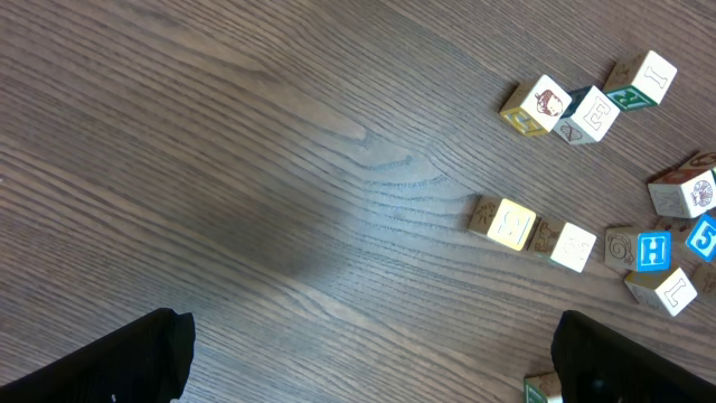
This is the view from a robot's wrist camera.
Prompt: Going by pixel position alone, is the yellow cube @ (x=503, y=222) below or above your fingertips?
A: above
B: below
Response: A

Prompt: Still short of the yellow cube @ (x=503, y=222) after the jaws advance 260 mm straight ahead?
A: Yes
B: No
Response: B

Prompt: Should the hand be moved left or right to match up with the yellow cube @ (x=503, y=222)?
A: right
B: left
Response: A

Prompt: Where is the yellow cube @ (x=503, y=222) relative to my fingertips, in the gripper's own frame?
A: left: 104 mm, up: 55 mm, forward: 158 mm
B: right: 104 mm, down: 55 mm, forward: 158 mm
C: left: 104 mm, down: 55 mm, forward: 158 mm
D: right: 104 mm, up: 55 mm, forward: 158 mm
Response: B

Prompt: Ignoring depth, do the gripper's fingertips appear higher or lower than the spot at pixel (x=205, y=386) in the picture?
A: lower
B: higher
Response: B

